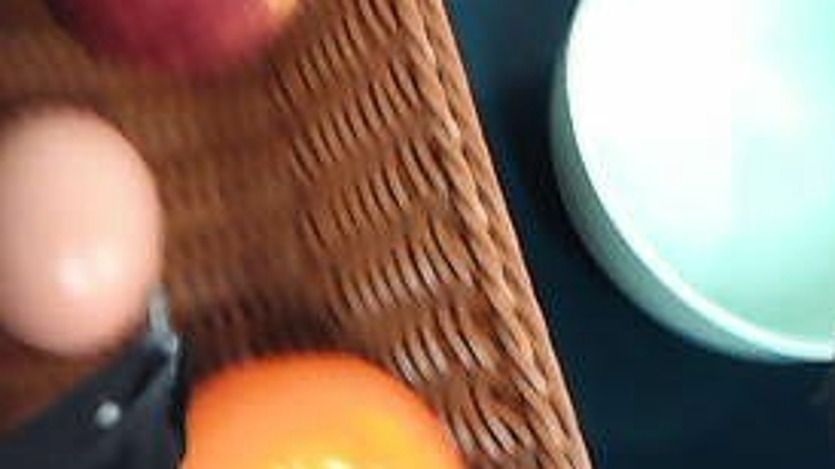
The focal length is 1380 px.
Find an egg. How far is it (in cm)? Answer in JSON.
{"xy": [65, 214], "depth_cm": 32.0}
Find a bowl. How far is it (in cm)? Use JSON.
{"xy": [754, 129], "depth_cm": 46.6}
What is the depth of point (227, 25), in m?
0.351
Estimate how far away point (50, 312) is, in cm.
31.5
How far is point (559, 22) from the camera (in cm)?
46.5
